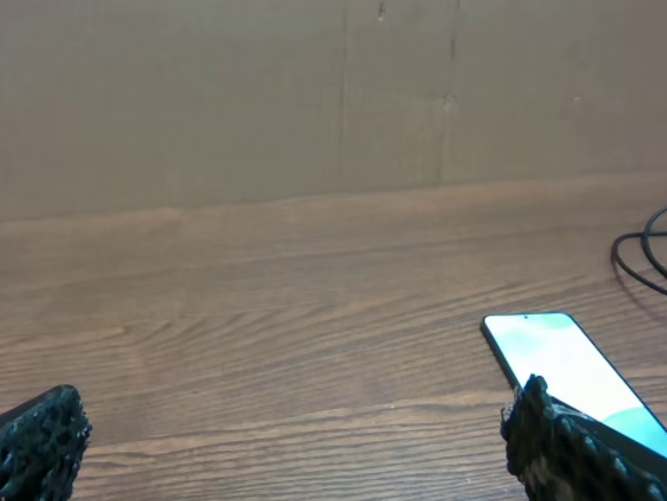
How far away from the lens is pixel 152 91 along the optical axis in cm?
53.1

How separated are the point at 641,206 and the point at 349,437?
52.7cm

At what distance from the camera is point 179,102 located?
544mm

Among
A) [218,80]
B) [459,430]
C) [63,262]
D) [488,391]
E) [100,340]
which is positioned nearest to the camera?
[459,430]

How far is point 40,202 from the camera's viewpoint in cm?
56.2

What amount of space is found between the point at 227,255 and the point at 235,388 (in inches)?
7.67

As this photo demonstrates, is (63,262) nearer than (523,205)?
Yes

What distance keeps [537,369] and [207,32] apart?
48.4 centimetres

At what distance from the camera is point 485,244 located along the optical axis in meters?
0.513

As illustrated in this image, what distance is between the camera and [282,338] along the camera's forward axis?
0.368 metres

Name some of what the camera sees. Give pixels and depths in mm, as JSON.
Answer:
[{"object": "brown cardboard wall", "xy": [275, 96], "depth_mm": 566}]

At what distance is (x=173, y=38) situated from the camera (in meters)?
0.510

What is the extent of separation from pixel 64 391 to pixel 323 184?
0.563 meters

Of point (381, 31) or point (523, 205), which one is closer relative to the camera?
point (381, 31)

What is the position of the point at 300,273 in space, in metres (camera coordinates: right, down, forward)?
(-0.034, 0.023, 0.456)

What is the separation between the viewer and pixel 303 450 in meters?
0.280

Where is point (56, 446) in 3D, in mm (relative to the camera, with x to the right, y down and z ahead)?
(-53, 37, 82)

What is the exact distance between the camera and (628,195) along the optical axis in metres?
0.635
